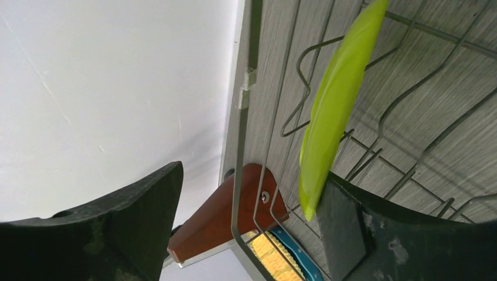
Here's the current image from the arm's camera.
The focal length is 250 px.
1. Tell me: right or left, which direction moves the gripper toward the dish rack at pixel (366, 150)?
Right
2. Which side of the lime-green plate at pixel (342, 78) are the gripper jaws on in the image, right or left?
Left
3. Looking at the picture, is the lime-green plate at pixel (342, 78) down or up from the dish rack at pixel (366, 150)? Just say which.
Up
4. Assess: does a 3.9 centimeters forward motion of the gripper leave the fingertips short of the dish rack at pixel (366, 150)? Return a boolean.
True
